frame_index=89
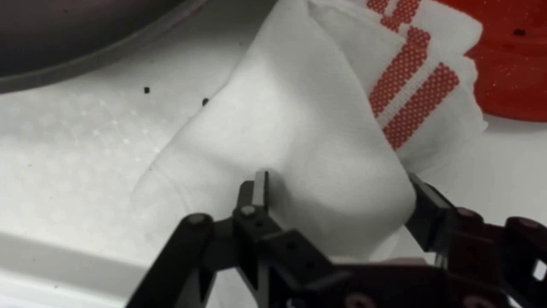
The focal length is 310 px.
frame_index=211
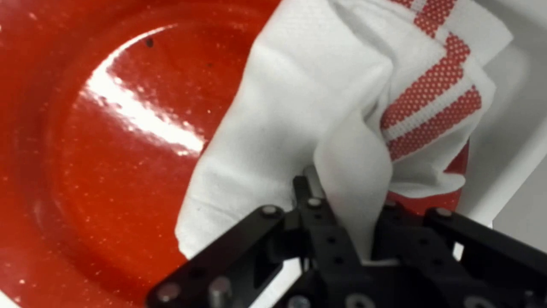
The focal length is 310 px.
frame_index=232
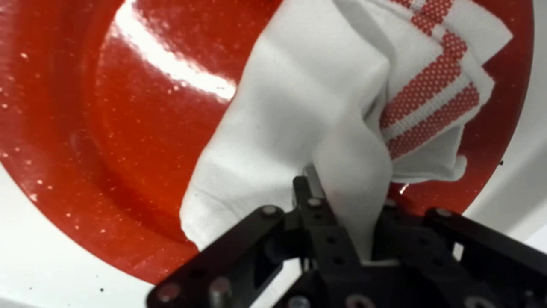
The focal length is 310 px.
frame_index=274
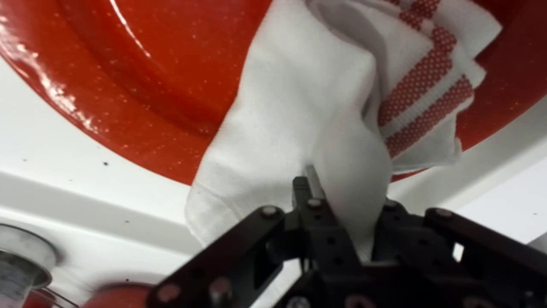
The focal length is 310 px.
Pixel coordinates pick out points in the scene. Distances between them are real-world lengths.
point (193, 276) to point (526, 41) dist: 16.9cm
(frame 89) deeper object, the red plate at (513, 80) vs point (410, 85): the red plate at (513, 80)
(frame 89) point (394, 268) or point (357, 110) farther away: point (357, 110)
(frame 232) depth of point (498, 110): 15.7cm
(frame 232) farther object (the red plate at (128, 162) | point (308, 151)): the red plate at (128, 162)
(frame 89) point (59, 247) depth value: 18.1cm
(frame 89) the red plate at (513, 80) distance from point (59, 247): 27.1cm
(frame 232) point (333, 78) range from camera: 14.3cm
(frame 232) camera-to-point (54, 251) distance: 22.7cm
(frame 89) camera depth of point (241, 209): 12.1cm
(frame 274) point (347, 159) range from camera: 12.9cm
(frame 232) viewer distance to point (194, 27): 15.4cm
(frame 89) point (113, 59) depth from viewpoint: 12.2cm
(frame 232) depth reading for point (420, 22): 13.3cm
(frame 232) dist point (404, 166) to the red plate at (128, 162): 15.8cm
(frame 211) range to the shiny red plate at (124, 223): 20.1cm
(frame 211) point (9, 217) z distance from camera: 17.8cm
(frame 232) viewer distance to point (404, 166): 15.8cm
